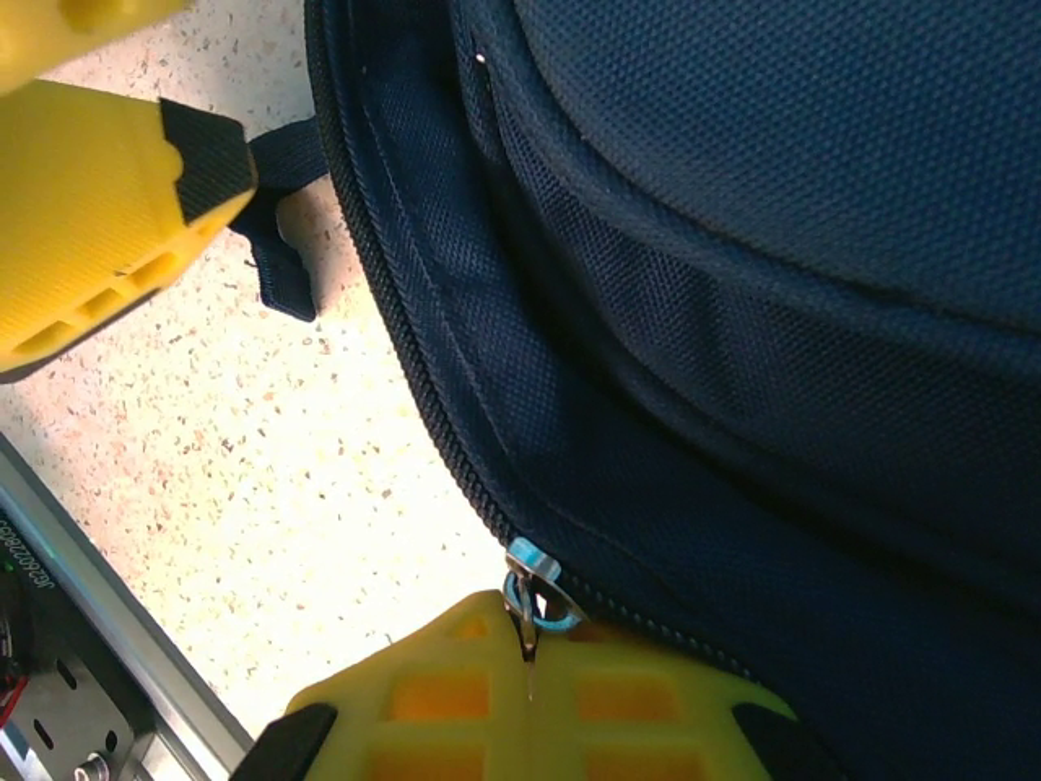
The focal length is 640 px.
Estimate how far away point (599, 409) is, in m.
0.096
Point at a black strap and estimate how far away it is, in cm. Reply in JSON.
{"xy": [287, 153], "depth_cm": 17.7}
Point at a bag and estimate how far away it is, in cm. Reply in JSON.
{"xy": [703, 256], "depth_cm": 7.5}
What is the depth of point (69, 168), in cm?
11.4
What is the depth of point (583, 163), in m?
0.078
